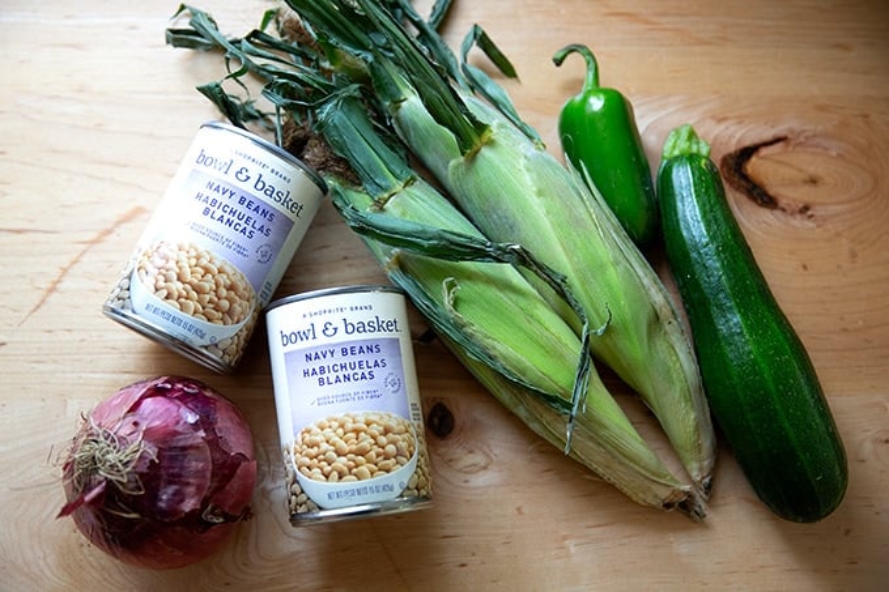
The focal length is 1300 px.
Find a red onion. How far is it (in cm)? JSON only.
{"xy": [161, 473], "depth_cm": 61.0}
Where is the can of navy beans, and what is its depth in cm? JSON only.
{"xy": [216, 245], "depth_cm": 64.5}
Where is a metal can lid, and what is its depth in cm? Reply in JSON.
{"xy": [335, 292], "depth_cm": 63.5}
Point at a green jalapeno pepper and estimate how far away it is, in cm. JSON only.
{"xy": [608, 149], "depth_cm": 69.9}
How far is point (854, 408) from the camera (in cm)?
70.8
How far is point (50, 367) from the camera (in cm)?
69.9
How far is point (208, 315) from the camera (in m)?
0.642
